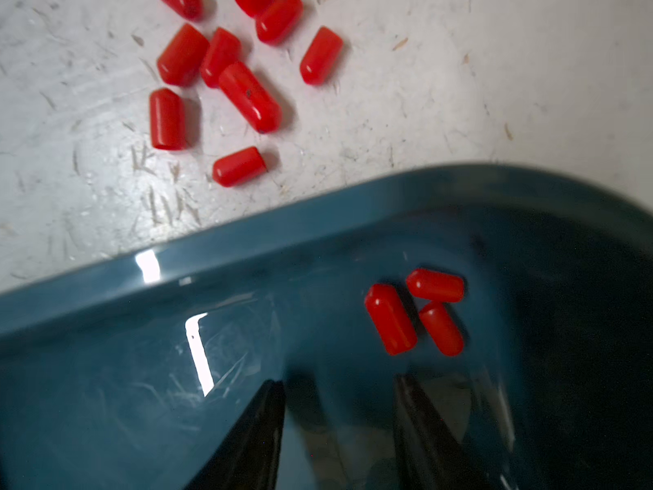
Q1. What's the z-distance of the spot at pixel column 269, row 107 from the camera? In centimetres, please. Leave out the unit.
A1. 9.2

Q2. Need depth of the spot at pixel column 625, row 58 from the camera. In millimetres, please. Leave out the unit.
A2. 100

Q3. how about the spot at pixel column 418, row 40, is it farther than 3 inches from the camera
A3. Yep.

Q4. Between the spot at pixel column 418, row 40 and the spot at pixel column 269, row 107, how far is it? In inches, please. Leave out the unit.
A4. 2.3

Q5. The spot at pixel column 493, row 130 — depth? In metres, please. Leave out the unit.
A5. 0.101

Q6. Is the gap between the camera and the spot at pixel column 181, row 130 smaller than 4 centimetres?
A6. Nope.

